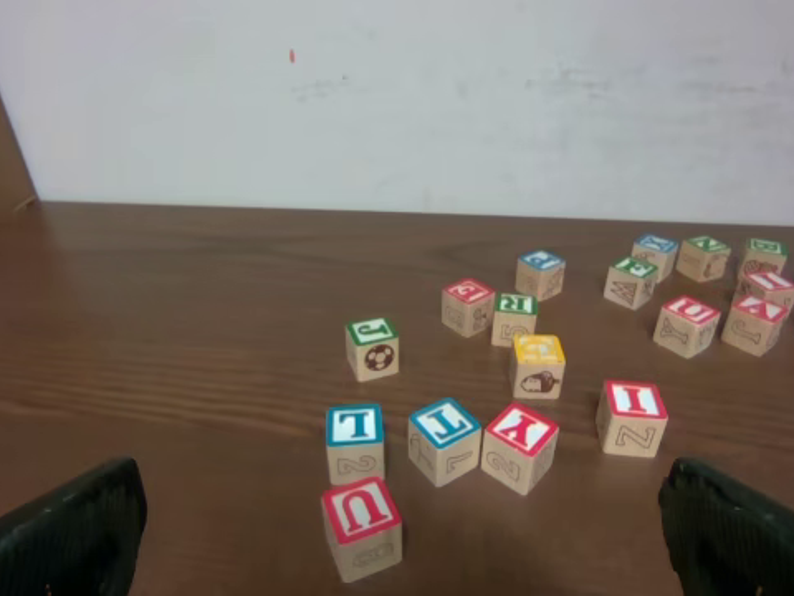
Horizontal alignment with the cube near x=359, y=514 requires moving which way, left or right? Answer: left
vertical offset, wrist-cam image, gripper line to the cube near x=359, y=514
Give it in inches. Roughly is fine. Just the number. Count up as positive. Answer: -5
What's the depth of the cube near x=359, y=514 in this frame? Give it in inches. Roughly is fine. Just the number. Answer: 10
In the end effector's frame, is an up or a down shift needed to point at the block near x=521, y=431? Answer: down
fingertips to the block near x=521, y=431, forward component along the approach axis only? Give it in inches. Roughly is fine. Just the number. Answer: 6
